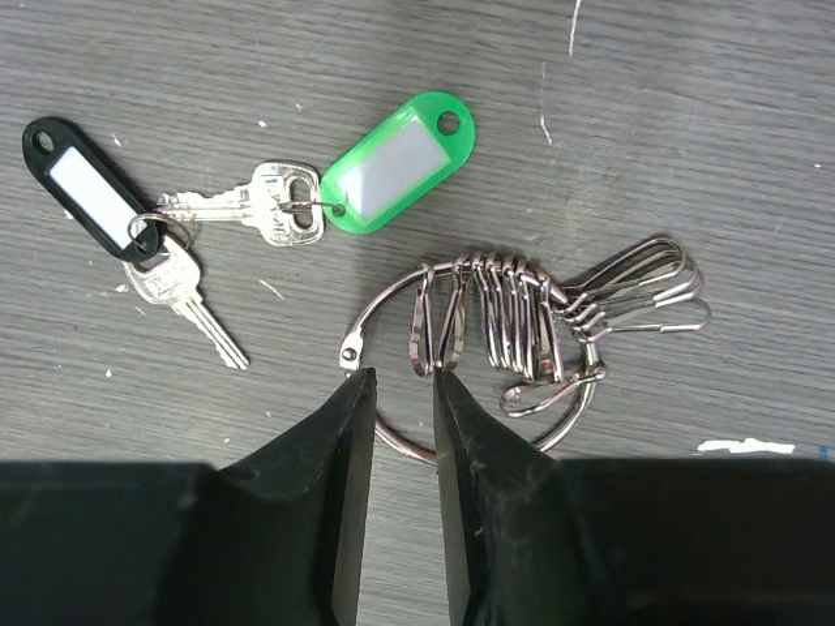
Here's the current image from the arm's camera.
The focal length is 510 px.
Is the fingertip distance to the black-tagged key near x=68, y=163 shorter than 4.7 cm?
No
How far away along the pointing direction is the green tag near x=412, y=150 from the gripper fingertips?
Counting only the direction the gripper points, the green tag near x=412, y=150 is ahead of the jaw tips by 4.2 cm.
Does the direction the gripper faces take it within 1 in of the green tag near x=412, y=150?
No
